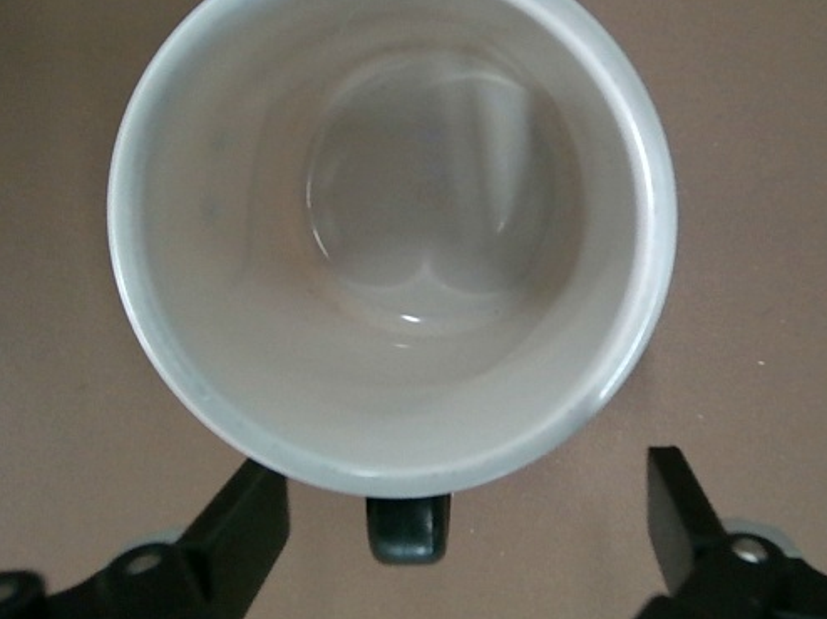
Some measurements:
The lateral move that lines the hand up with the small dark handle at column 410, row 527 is 1.0 centimetres left.
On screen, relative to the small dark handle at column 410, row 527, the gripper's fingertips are higher.
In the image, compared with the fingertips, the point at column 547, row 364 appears higher.
